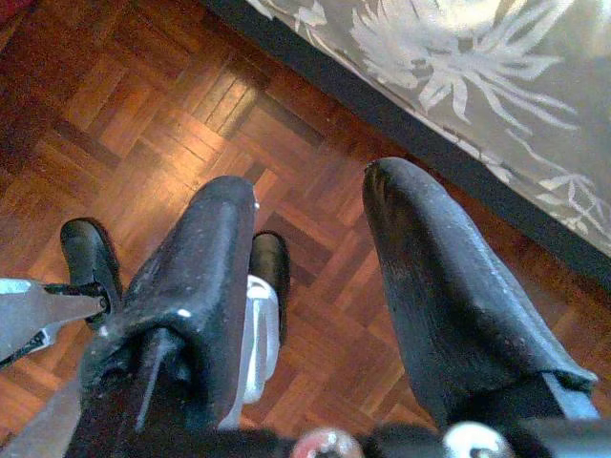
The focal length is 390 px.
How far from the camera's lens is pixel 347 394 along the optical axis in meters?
0.69

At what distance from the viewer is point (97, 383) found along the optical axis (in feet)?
0.20

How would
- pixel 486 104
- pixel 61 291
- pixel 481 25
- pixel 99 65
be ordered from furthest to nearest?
pixel 99 65 > pixel 61 291 > pixel 486 104 > pixel 481 25

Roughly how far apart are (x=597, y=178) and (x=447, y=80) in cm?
17.8

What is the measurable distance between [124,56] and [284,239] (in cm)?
40.8

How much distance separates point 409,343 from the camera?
0.07m

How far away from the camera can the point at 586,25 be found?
25.1 centimetres

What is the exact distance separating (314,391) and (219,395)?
2.239ft

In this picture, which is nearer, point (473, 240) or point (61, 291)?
point (473, 240)

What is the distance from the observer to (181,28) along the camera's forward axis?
0.63 meters

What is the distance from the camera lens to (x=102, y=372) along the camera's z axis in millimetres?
62

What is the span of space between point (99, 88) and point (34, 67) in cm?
10.8

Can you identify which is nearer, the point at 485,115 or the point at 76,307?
the point at 485,115

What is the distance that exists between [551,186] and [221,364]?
475 mm

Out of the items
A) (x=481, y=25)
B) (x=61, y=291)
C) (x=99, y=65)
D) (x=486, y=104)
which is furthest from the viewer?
(x=99, y=65)

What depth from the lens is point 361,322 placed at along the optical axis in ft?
2.25

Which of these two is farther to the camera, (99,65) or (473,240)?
(99,65)

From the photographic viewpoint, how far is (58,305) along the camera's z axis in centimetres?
47.6

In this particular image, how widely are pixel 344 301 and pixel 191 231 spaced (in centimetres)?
63.9

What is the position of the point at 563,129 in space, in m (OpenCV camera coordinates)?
(0.232, -0.086, 0.333)

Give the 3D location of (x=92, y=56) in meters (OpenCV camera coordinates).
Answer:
(-0.351, -0.283, 0.632)

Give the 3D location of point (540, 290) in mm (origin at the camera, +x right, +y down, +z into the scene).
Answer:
(443, 120, 698)

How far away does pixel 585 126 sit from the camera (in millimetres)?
316
